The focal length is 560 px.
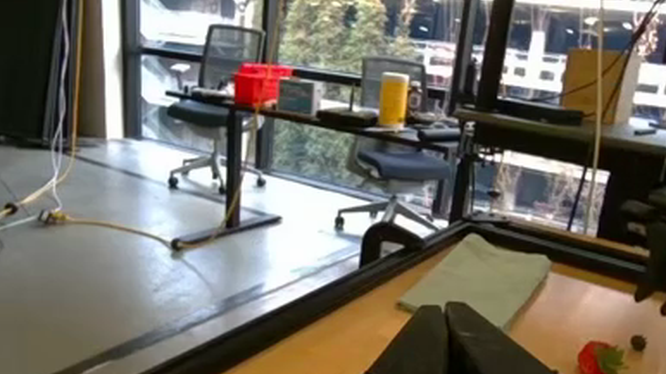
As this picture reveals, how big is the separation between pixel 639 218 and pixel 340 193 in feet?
9.522

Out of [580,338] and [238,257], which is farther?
[238,257]

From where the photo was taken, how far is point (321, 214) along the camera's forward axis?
10.010 ft

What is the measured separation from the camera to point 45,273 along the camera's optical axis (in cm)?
215.3

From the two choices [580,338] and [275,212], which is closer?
[580,338]

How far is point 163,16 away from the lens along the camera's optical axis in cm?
401.6

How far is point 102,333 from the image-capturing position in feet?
5.815

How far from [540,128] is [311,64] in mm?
2641

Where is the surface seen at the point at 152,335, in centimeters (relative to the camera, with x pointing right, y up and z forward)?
(-56.0, -46.7, 177.6)

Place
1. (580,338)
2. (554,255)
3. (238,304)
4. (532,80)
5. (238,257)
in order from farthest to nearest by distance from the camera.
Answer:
(532,80), (238,257), (238,304), (554,255), (580,338)

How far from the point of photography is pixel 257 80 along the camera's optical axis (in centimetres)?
233.0

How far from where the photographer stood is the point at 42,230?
2566 millimetres

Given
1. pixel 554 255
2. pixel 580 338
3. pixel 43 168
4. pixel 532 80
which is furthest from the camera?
pixel 43 168

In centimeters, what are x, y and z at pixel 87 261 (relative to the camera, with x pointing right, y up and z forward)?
(-96.5, -29.9, 229.4)

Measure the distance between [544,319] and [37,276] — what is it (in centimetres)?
206.2

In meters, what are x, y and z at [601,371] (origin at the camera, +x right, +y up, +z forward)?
(0.225, -0.154, 0.436)

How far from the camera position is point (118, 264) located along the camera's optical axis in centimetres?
227.4

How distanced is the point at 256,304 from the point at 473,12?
198.3 cm

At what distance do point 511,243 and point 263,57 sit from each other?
3.036 meters

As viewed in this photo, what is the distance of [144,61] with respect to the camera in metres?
4.133

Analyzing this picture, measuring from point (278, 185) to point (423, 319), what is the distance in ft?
11.272

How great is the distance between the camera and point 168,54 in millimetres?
3982
